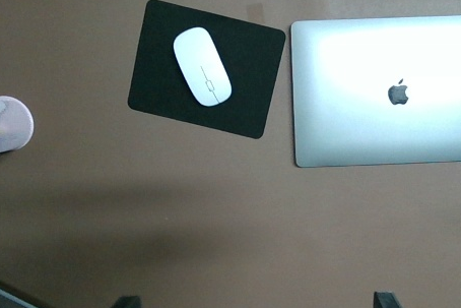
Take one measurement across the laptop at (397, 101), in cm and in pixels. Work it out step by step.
Physical span ≈ 20.9 cm
Edge pixels: (395, 18), (400, 163)
Span in the image = √((400 − 395)² + (163 − 18)²) = 145 px
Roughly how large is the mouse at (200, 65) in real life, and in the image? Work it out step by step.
Physical span ≈ 11.0 cm
Edge pixels: (186, 31), (217, 104)
Span in the image = √((217 − 186)² + (104 − 31)²) = 79 px
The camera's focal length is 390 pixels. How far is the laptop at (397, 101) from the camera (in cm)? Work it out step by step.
Depth = focal length × physical span / span in the image = 390 × 20.9 / 145 = 56.2 cm
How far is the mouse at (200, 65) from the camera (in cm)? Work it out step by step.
Depth = focal length × physical span / span in the image = 390 × 11.0 / 79 = 54.3 cm
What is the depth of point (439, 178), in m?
0.595
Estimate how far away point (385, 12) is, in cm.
56.4
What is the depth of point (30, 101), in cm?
57.9
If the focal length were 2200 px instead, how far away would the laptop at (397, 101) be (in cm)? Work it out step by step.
Depth = focal length × physical span / span in the image = 2200 × 20.9 / 145 = 317.1 cm
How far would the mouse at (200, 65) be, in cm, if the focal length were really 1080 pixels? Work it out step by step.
Depth = focal length × physical span / span in the image = 1080 × 11.0 / 79 = 150.4 cm
